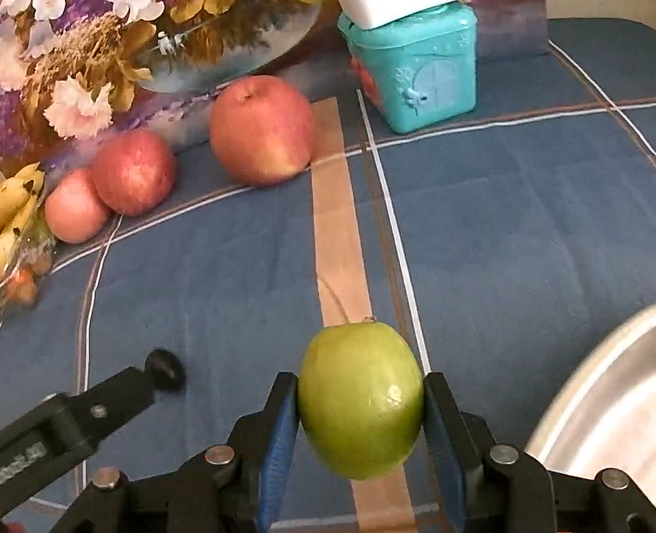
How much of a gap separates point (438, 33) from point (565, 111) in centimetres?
11.9

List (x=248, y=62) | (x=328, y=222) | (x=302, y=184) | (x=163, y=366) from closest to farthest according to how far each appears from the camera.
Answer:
(x=163, y=366) → (x=328, y=222) → (x=302, y=184) → (x=248, y=62)

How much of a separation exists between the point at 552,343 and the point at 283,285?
147mm

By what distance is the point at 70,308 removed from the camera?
11.01 inches

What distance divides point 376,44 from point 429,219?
11.2 cm

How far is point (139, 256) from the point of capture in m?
0.278

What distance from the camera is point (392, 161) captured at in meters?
0.245

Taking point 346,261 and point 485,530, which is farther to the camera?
point 346,261

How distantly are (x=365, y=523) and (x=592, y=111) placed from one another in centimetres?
31.0

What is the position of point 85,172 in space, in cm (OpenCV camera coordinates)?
(-23.1, -9.1, 30.5)

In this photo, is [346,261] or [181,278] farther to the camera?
[181,278]

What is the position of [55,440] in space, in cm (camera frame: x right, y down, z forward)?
(-8.4, 5.1, 8.6)

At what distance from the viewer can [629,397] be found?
127 millimetres

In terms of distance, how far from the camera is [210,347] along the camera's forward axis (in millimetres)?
214

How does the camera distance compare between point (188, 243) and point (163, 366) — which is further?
point (188, 243)

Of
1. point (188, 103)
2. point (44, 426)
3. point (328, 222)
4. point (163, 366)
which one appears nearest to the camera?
point (44, 426)

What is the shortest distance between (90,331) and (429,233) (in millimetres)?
256

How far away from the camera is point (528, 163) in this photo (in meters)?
0.214

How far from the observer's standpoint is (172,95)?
301 mm

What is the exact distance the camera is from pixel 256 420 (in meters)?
0.090

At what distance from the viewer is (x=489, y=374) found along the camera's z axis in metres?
0.160

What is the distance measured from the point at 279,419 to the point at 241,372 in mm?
115

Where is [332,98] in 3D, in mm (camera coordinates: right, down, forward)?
(2, -148, 315)
